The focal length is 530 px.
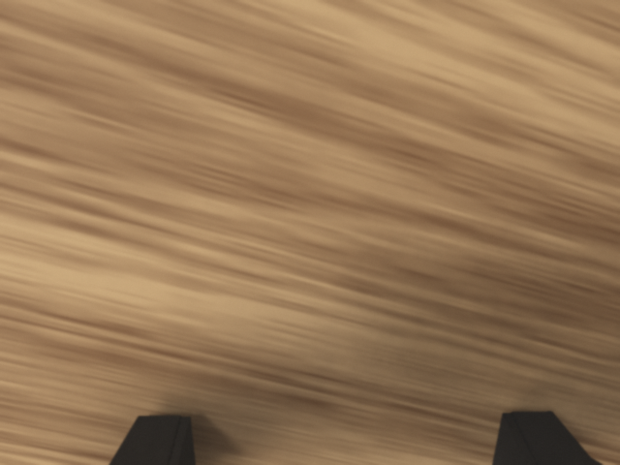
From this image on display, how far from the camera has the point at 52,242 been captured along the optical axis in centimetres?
9.5

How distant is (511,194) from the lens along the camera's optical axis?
0.310 ft

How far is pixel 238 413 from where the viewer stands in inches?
4.47

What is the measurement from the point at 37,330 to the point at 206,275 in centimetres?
3.5

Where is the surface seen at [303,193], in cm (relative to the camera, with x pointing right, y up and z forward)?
(-0.1, 0.7, 9.3)

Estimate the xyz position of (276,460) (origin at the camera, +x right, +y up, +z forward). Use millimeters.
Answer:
(-7, -51, 120)

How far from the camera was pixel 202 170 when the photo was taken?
3.57 inches

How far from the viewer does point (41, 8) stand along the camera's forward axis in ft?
0.260

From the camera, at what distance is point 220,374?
0.109 metres

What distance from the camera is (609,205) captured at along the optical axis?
0.096 m

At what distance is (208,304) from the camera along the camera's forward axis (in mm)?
102

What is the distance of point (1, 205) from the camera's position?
92 mm

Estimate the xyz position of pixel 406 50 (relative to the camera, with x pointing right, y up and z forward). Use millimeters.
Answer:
(15, 28, 84)
